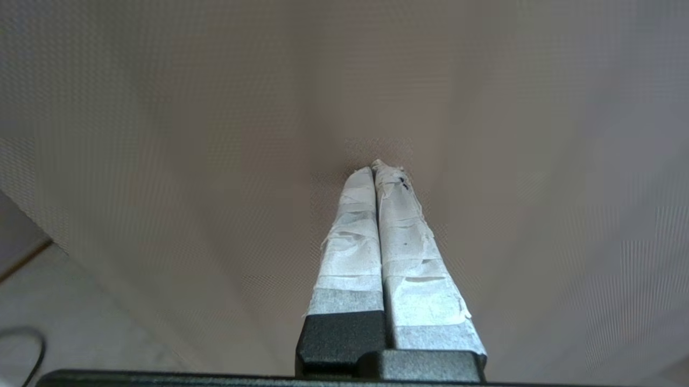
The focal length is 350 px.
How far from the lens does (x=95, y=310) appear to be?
90.8 cm

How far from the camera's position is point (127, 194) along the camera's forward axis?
13.0 centimetres

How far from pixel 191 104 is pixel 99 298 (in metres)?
1.08

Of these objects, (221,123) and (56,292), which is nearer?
(221,123)

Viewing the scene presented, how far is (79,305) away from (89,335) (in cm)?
10.8

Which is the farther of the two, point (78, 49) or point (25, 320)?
point (25, 320)

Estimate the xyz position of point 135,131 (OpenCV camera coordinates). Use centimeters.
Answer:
(-6.7, -2.1, 11.0)

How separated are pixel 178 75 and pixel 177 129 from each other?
0.02m

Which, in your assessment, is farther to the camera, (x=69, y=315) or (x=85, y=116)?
(x=69, y=315)

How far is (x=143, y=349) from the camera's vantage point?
0.83m

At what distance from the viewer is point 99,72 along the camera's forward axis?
9.9cm

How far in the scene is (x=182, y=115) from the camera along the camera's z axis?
0.354 ft

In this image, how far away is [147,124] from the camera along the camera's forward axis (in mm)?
109

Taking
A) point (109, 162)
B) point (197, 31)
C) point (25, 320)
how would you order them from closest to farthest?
point (197, 31)
point (109, 162)
point (25, 320)

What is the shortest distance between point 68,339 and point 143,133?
3.413 ft

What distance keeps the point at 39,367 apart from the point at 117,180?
101.8cm

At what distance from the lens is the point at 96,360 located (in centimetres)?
81.5

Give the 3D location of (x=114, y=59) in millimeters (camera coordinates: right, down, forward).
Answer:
(-65, -39, 97)

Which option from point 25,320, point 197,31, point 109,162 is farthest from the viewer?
point 25,320

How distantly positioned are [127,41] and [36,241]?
1275mm

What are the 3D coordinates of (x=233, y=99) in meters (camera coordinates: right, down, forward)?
(-0.035, -0.030, 0.109)

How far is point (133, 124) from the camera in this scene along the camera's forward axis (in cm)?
10.9

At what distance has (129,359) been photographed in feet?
2.67
